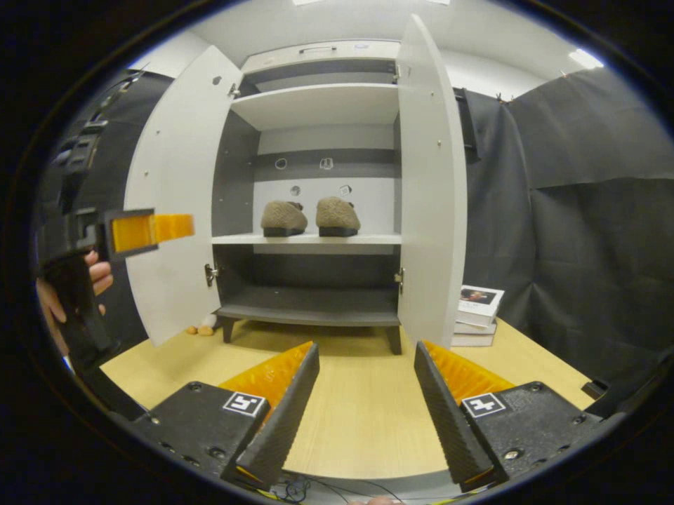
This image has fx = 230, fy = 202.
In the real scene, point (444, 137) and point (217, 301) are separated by 59.6 centimetres, point to point.
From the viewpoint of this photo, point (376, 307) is 51.1 centimetres away.
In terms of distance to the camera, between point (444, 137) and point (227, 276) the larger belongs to point (227, 276).
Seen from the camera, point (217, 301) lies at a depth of 50.5 centimetres.
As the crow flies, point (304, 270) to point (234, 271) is 23.5 centimetres.
